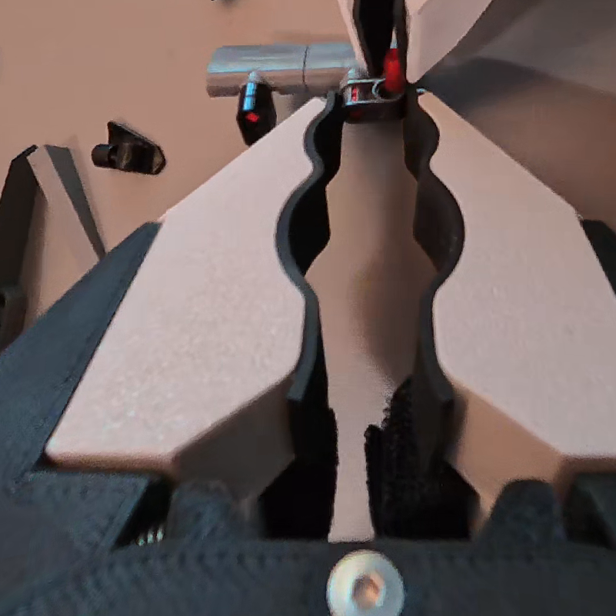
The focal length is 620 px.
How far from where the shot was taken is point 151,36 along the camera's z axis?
0.594 feet

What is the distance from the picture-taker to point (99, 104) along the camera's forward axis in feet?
0.634

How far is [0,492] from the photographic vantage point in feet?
0.227

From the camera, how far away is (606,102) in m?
0.123

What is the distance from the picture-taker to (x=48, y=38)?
0.201 meters

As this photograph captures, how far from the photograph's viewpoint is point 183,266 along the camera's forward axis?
8.9cm

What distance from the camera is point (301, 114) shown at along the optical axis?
0.117 m

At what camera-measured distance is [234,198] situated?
10.0cm

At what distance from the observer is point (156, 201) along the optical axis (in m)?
0.186
